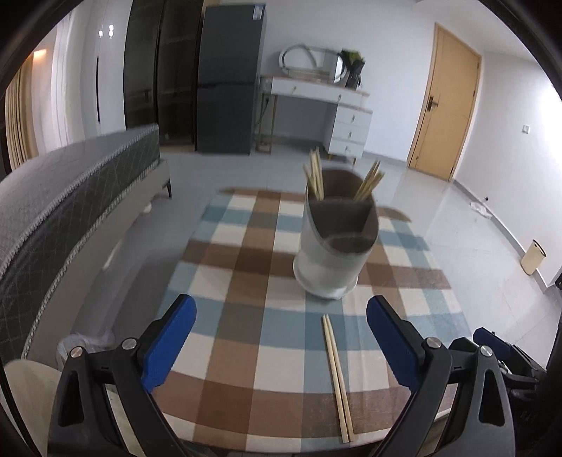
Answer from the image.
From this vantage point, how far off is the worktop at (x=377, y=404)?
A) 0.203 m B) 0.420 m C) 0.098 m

A)

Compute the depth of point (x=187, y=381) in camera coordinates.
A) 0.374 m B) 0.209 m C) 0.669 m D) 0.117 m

B)

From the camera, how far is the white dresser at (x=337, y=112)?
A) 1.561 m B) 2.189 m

A)

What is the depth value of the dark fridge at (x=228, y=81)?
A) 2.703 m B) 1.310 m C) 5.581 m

B)

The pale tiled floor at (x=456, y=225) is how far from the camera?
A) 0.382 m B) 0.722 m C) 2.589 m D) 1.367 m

D)

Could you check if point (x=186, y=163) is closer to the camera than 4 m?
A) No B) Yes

B)

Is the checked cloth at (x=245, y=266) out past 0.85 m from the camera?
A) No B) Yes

A)

